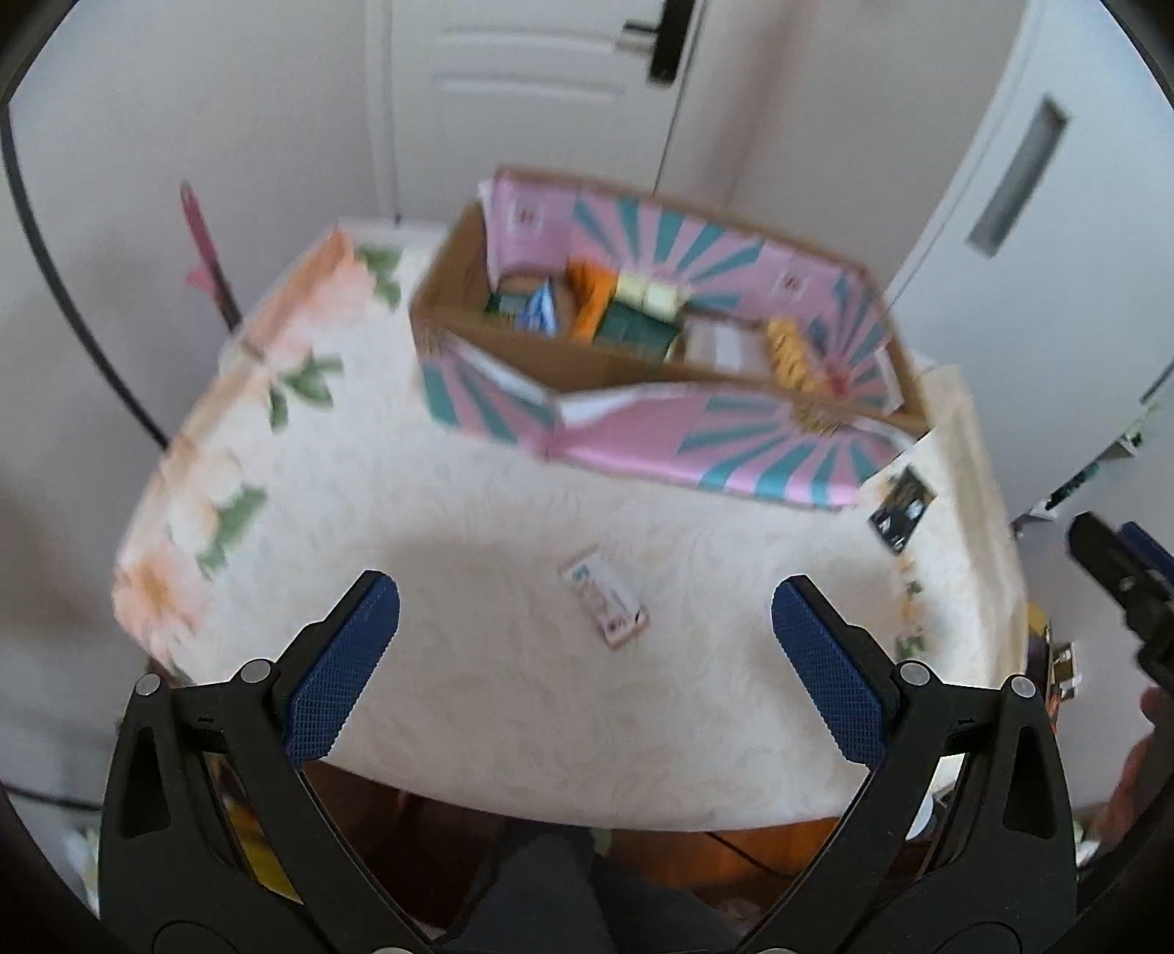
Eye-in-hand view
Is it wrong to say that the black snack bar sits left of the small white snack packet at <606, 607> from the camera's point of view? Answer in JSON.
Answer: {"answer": "yes"}
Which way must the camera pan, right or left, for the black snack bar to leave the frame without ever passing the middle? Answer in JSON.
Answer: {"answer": "left"}
